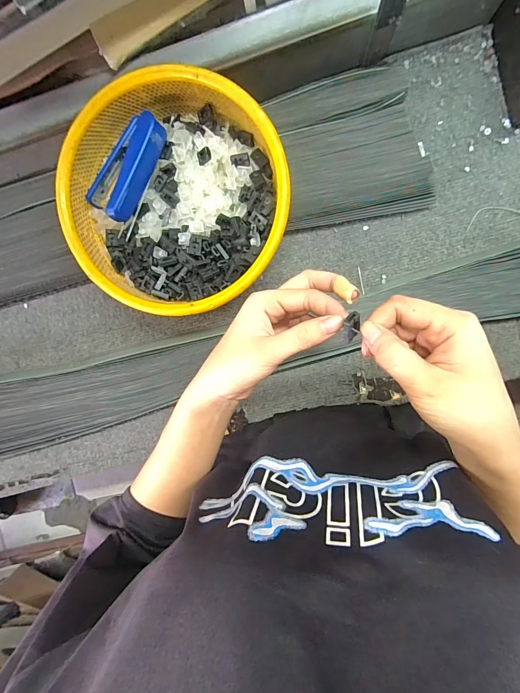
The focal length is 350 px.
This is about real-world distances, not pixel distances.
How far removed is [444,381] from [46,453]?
526 millimetres

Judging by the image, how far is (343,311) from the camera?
241mm

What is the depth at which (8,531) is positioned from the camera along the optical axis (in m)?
1.794

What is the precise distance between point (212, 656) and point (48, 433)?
0.431 meters

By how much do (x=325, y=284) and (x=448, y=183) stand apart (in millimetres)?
259

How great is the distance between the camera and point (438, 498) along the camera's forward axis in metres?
0.231

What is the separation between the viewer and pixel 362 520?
22.8cm

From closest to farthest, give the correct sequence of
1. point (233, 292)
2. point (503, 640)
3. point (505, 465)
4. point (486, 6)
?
point (503, 640) < point (505, 465) < point (233, 292) < point (486, 6)

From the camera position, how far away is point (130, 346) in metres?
0.472

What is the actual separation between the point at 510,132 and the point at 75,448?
0.678 metres

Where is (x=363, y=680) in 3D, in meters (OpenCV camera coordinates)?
(0.045, 0.147, 0.154)

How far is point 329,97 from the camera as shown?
39.7 cm

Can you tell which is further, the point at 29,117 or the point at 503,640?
the point at 29,117

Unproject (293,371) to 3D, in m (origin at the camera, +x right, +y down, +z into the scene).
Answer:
(0.043, 0.032, 0.450)

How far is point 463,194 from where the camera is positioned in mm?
413

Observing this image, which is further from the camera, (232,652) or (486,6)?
(486,6)

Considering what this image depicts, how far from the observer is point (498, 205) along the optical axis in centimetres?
41.2

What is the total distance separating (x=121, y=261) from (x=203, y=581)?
32.3cm

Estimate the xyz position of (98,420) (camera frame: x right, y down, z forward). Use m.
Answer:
(-0.220, 0.100, 0.477)

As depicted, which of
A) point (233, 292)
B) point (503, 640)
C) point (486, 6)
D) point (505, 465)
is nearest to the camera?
point (503, 640)

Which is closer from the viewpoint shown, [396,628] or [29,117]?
[396,628]

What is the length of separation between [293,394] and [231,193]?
0.824 feet

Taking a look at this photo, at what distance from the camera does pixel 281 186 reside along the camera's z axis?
0.337 meters
